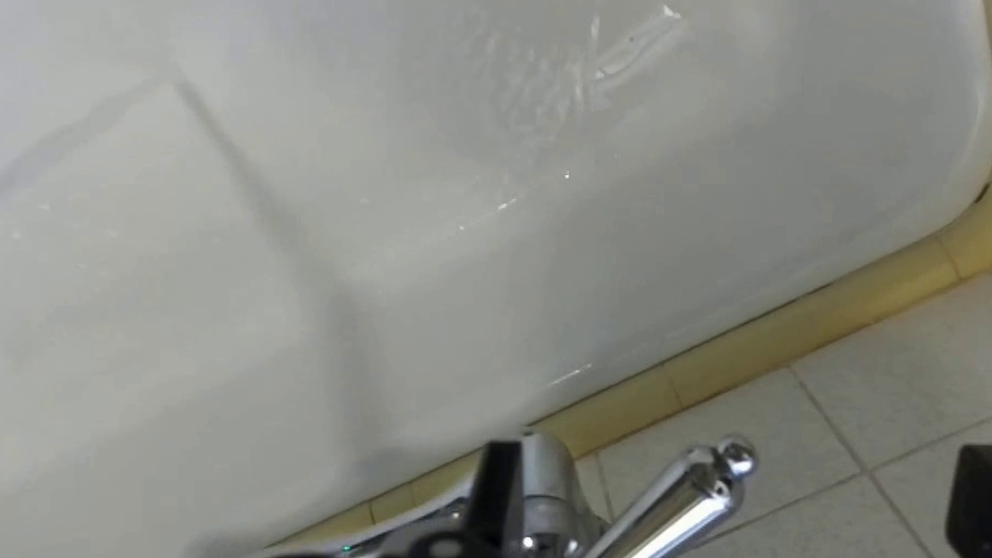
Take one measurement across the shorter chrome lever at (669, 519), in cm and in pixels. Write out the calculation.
Physical size ≈ 1.8 cm
Endpoints: (644, 494), (694, 544)
Apparent size = sqrt((694 - 644)^2 + (544 - 494)^2) = 71 px
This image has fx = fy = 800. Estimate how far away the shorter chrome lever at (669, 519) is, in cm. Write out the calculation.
Distance from the camera = focal length * physical size / apparent size = 800 * 1.8 / 71 = 20.3 cm
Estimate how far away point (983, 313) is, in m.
0.381
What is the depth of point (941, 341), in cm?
37.9
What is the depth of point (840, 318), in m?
0.420
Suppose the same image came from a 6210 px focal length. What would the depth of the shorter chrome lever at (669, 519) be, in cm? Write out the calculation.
Distance from the camera = focal length * physical size / apparent size = 6210 * 1.8 / 71 = 157.4 cm
